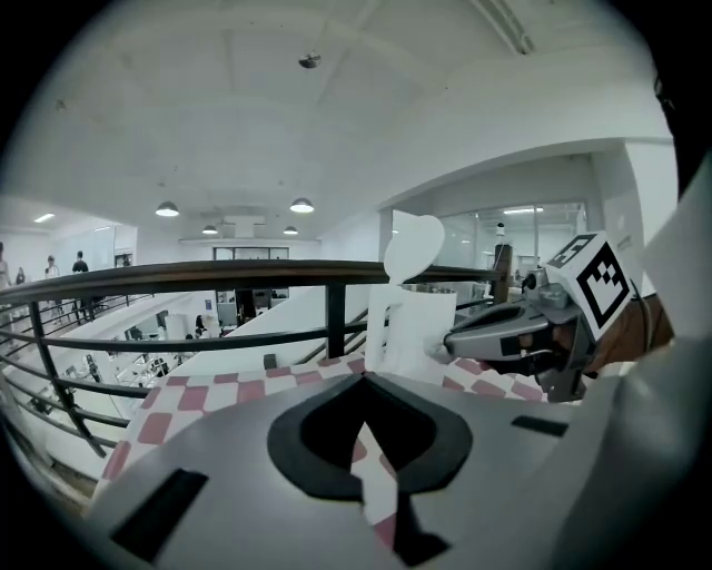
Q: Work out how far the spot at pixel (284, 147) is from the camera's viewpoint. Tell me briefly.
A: Along the camera's viewing axis, the spot at pixel (284, 147) is 265.7 centimetres out.
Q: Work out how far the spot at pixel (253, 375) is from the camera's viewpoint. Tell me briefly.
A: Along the camera's viewing axis, the spot at pixel (253, 375) is 35.6 centimetres out.
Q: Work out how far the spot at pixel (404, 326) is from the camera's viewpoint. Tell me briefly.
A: Along the camera's viewing axis, the spot at pixel (404, 326) is 30.0 centimetres out.
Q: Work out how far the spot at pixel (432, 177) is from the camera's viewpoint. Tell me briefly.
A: Along the camera's viewing axis, the spot at pixel (432, 177) is 182.6 centimetres out.
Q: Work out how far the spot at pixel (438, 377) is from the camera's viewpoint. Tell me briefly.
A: Along the camera's viewing axis, the spot at pixel (438, 377) is 31.5 centimetres out.
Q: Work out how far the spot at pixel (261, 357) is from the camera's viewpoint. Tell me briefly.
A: Along the camera's viewing axis, the spot at pixel (261, 357) is 170.6 centimetres out.
